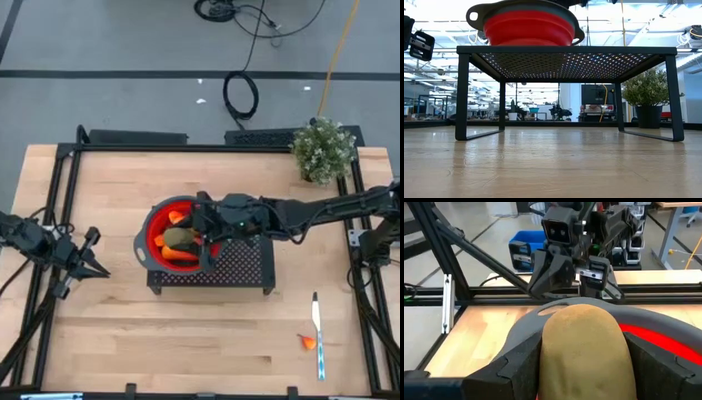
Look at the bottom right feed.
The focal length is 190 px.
What's the distance to the brownish oval fruit at 584,354 from the camera position? In centimetres, please. Answer in JSON. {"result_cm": 8.4}
